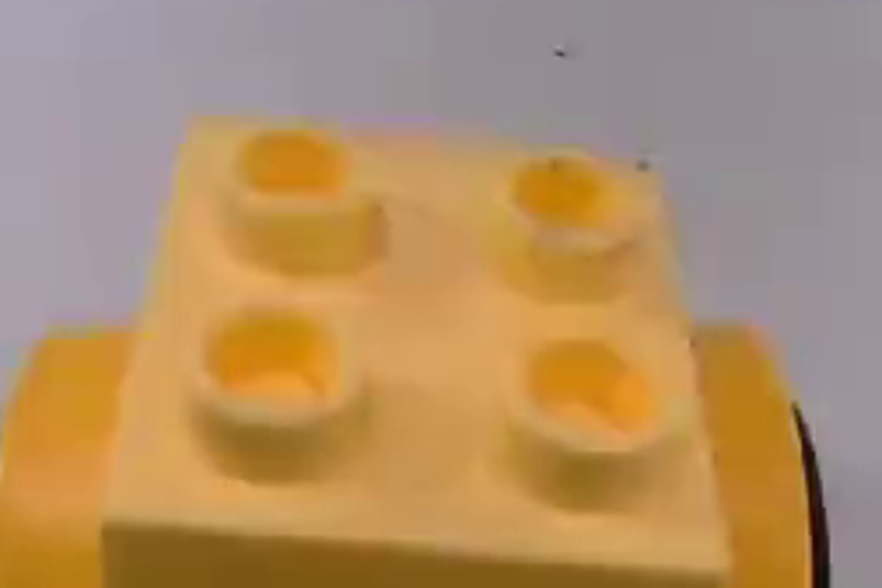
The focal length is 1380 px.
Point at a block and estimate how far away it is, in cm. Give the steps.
Pixel: (407, 484)
Opposite edges: (115, 418), (712, 464)
Apparent size = √((712 − 115)² + (464 − 418)²) = 599 px
True size ≈ 3.2 cm
Depth = focal length × true size / apparent size = 1380 × 3.2 / 599 = 7.4 cm
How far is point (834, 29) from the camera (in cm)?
17.5
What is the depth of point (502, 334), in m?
0.079
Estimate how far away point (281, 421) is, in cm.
7.0
